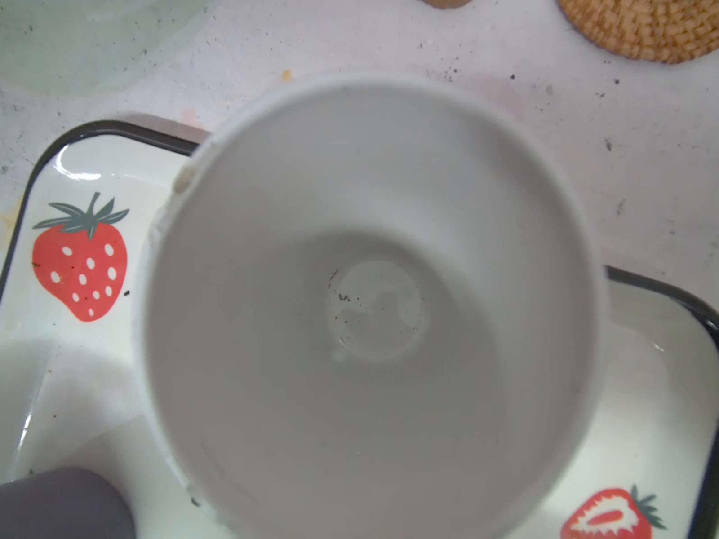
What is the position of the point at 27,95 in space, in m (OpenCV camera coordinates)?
(-0.193, -0.095, 0.186)

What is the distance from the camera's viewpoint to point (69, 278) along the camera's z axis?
17.1 centimetres

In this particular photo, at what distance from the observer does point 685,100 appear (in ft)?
0.498

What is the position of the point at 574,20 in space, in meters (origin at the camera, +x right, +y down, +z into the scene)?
(0.109, -0.118, 0.157)

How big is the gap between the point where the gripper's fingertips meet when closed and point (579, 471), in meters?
0.122

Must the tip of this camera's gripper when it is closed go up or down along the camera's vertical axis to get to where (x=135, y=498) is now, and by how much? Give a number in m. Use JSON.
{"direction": "down", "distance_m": 0.060}

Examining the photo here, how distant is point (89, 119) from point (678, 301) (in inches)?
12.35

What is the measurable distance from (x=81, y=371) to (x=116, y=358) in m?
0.022

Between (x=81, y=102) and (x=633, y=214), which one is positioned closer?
(x=633, y=214)

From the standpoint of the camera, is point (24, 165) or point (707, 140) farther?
point (24, 165)

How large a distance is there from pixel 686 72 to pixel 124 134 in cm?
28.4

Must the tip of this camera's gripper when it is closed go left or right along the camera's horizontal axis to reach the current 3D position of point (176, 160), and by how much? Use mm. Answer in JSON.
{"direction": "left", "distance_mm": 93}

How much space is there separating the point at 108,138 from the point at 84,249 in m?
0.058

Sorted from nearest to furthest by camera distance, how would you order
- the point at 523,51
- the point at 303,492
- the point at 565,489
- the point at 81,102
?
the point at 303,492 < the point at 565,489 < the point at 523,51 < the point at 81,102

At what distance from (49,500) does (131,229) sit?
125mm

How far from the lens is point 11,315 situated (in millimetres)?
161

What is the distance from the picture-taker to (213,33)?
0.178 m

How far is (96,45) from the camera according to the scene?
0.184 metres

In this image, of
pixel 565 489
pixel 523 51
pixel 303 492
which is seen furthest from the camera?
pixel 523 51

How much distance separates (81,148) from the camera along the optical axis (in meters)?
0.162

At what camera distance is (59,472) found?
0.154 meters

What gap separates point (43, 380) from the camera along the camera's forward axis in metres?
0.168

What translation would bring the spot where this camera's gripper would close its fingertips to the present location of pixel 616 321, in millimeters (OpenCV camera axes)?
(122, -32, 49)

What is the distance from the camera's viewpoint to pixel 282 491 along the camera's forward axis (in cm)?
6.8

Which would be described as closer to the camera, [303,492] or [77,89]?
[303,492]

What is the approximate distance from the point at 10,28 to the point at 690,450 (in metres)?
0.418

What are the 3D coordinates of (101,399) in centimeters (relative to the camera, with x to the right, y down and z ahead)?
(-14.1, 6.7, 16.5)
